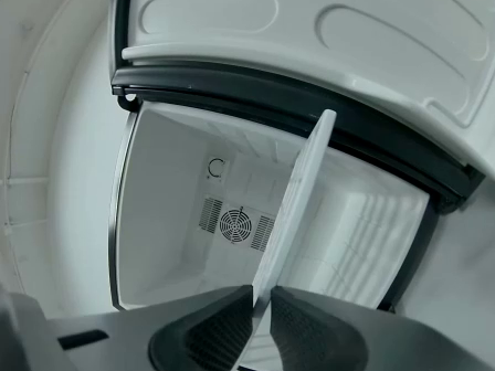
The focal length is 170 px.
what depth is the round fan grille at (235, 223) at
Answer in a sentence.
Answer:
The camera sees the round fan grille at (235, 223) at a depth of 41.7 cm.
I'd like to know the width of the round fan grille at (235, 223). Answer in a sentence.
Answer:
The breadth of the round fan grille at (235, 223) is about 8.0 cm.
